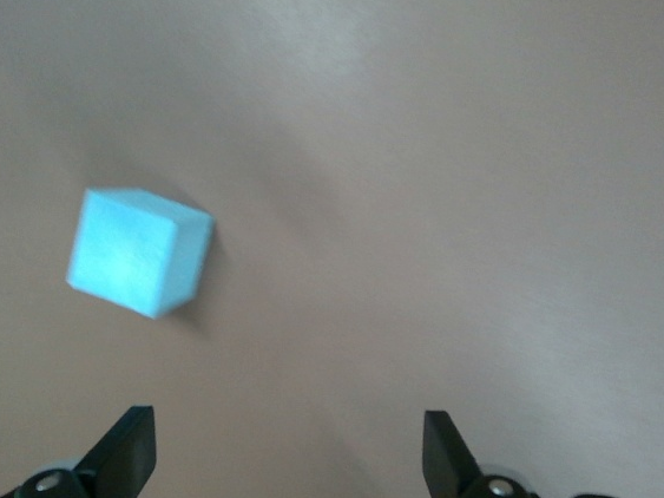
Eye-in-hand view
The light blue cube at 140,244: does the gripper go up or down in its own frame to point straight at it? up
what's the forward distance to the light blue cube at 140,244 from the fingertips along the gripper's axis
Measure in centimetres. 11.2
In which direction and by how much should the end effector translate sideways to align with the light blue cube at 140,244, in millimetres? left by 95
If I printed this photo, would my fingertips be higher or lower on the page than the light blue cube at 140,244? lower
